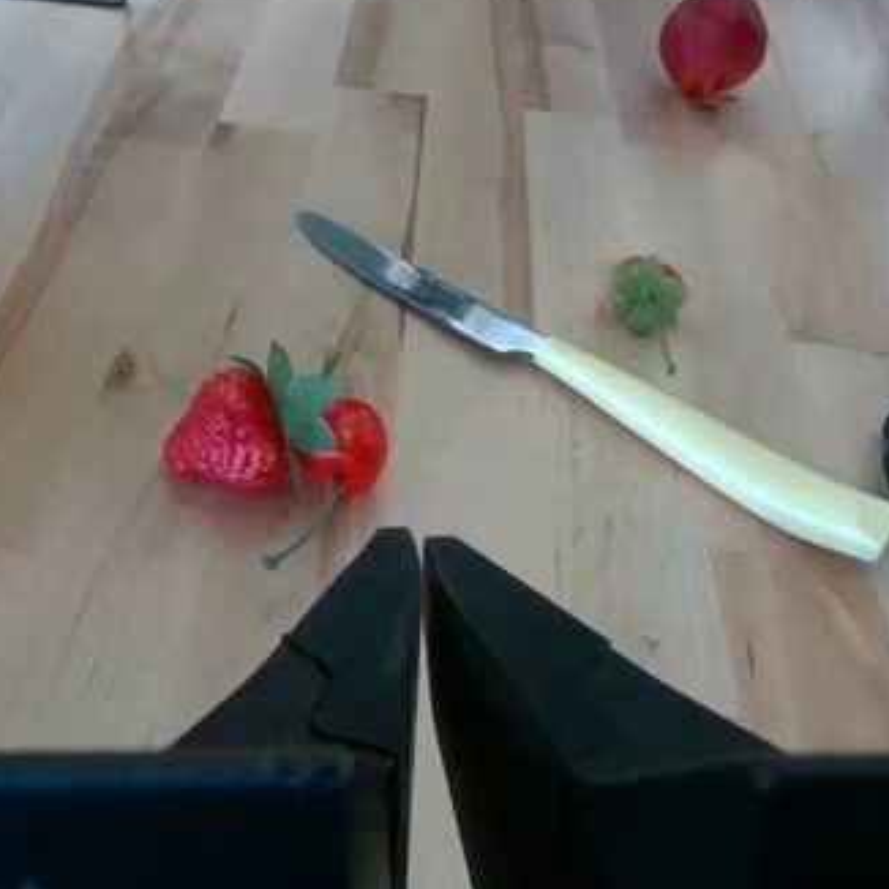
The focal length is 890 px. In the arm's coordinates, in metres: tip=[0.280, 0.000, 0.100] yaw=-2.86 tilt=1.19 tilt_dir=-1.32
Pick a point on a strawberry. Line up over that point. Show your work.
Strawberry: at (227, 432)
Spot straight below the gripper: (351, 876)
Error right in the picture ≈ -0.034 m
Error up in the picture ≈ 0.095 m
Picture right, in the arm's axes = (cos(yaw), sin(yaw)) = (cos(-2.86), sin(-2.86)) = (-0.961, -0.278)
Picture up, in the arm's axes = (-sin(yaw), cos(yaw)) = (0.278, -0.961)
Move = error right × picture right + error up × picture up = -0.034 × (-0.961, -0.278) + 0.095 × (0.278, -0.961) = (0.059, -0.082) m
Goal = tip + move = (0.280, 0.000) + (0.059, -0.082) = (0.339, -0.082) m
Distance to move = √(0.059² + (-0.082)²) = 0.101 m
Lined up to begin with (within 0.02 m)? 0.101 ≥ 0.02, so no
